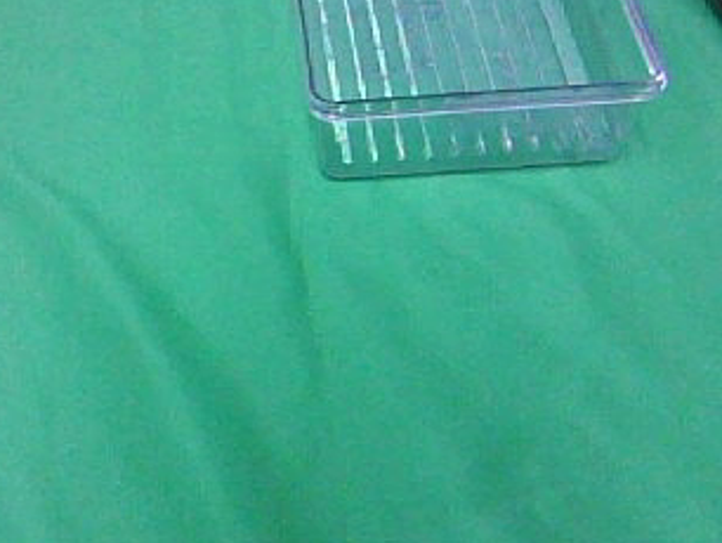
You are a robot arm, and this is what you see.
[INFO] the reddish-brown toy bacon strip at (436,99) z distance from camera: no reddish-brown toy bacon strip in view
[INFO] tray in view: yep
[INFO] the surface at (411,499) distance from lens: 0.388 m
